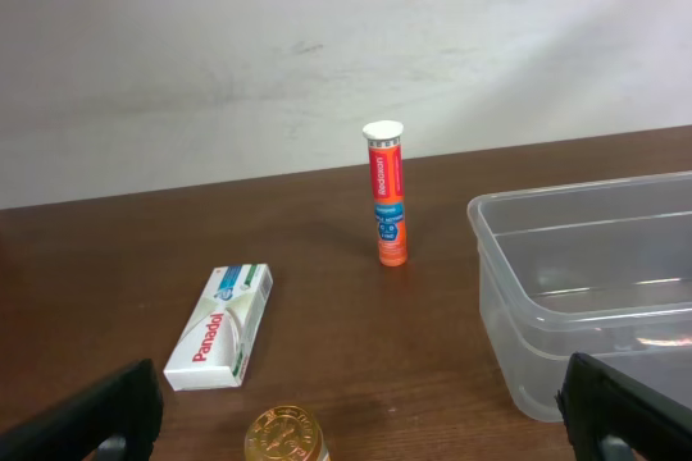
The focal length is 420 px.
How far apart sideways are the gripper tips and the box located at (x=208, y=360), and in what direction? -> Left by 111mm.
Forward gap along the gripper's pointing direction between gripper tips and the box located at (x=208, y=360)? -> 153mm.
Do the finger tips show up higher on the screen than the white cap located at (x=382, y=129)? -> No.
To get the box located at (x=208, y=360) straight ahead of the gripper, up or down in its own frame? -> Down.
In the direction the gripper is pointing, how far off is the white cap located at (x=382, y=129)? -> 272mm.
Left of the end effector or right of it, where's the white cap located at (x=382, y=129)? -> Right.
